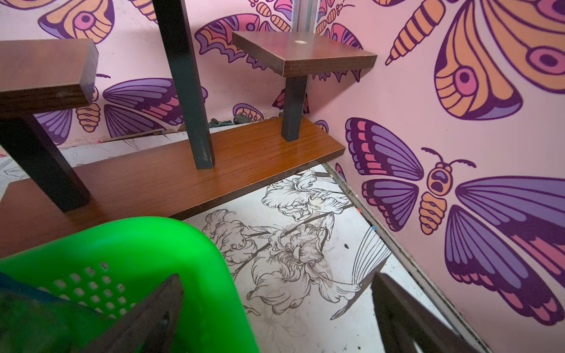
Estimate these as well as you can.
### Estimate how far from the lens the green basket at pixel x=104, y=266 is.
Approximately 13.2 centimeters.

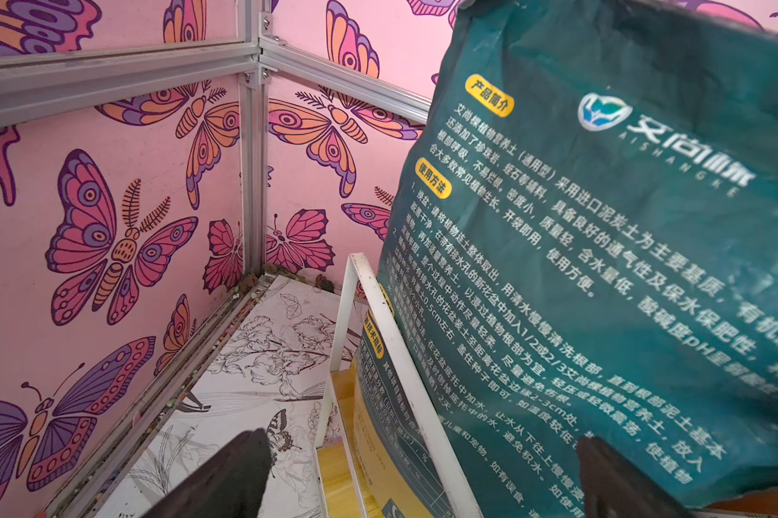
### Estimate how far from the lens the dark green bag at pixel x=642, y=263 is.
Approximately 11.5 centimeters.

